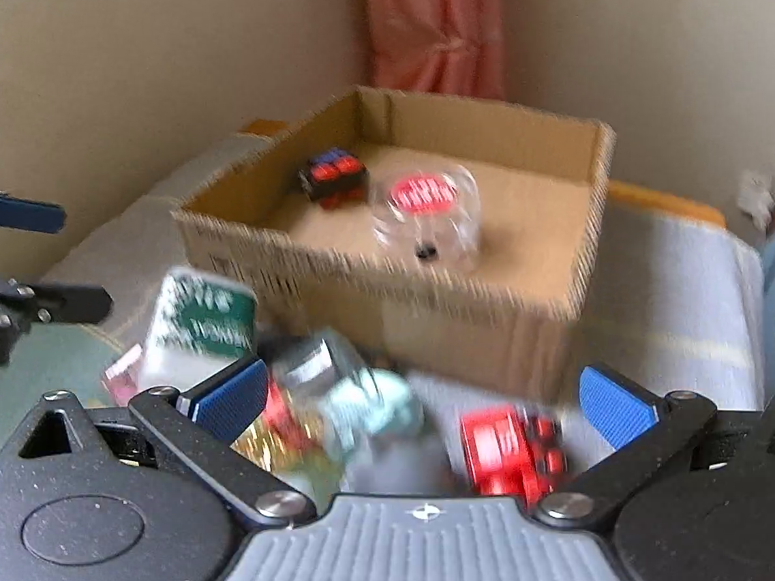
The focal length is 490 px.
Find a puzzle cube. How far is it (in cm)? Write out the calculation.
Position in the image: (332, 177)
Edges: (306, 194), (364, 166)
Size in the image = sqrt((364 - 306)^2 + (194 - 166)^2) = 64 px
Real size ≈ 5.1 cm
Distance = focal length * real size / size in the image = 490 * 5.1 / 64 = 39.0 cm
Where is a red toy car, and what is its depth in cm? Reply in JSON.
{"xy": [511, 449], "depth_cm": 21.8}
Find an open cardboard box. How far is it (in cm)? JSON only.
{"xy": [416, 285], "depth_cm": 24.0}
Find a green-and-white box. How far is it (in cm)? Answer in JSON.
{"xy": [201, 325], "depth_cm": 25.1}
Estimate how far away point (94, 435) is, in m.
0.067
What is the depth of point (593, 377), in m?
0.124
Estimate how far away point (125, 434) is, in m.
0.078
